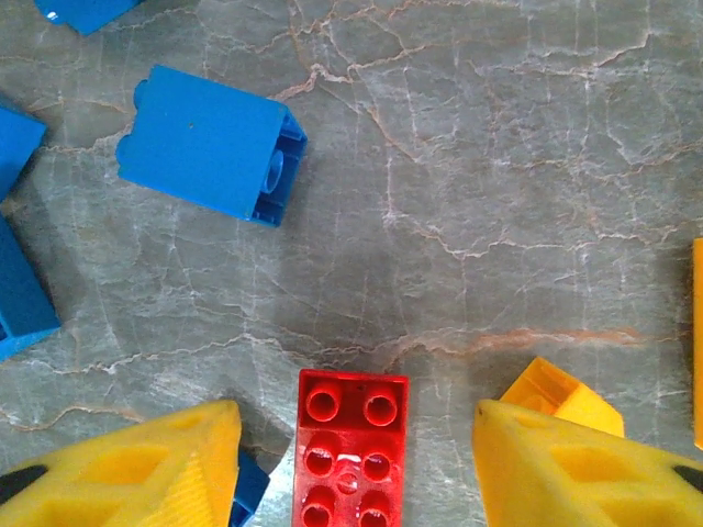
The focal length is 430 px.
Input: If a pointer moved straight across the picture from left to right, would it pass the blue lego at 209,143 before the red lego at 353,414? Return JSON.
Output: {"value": "yes"}
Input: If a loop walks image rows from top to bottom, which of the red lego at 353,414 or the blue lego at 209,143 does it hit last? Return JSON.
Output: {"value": "the red lego"}
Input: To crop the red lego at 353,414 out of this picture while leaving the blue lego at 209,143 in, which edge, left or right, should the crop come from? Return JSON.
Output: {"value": "right"}
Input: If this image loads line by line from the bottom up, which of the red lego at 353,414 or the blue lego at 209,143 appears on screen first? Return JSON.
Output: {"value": "the red lego"}
